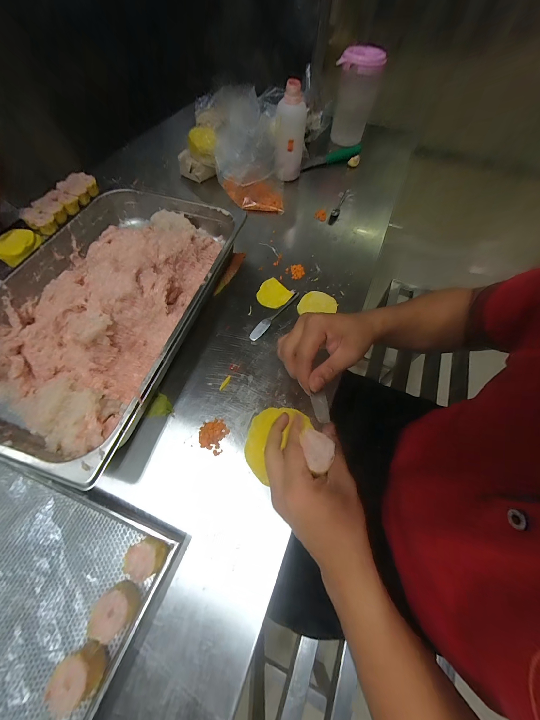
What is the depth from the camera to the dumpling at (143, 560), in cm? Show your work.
Edge pixels: (160, 539), (130, 580)
Actual size across the line of sight ~ 5.9 cm
Apparent size = sqrt((160 - 130)**2 + (580 - 539)**2) = 51 px
Focal length ~ 250 px
Distance = focal length * actual size / apparent size = 250 * 5.9 / 51 = 28.9 cm
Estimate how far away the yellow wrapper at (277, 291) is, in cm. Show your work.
Edge pixels: (260, 285), (285, 303)
Actual size across the line of sight ~ 6.1 cm
Apparent size = sqrt((285 - 260)**2 + (303 - 285)**2) = 31 px
Distance = focal length * actual size / apparent size = 250 * 6.1 / 31 = 49.2 cm
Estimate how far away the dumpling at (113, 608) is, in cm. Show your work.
Edge pixels: (137, 587), (87, 637)
Actual size across the line of sight ~ 7.7 cm
Apparent size = sqrt((137 - 87)**2 + (637 - 587)**2) = 71 px
Distance = focal length * actual size / apparent size = 250 * 7.7 / 71 = 27.1 cm
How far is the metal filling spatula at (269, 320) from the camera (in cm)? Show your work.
Edge pixels: (295, 292), (250, 340)
Actual size across the line of sight ~ 12.4 cm
Apparent size = sqrt((295 - 250)**2 + (340 - 292)**2) = 66 px
Distance = focal length * actual size / apparent size = 250 * 12.4 / 66 = 47.0 cm
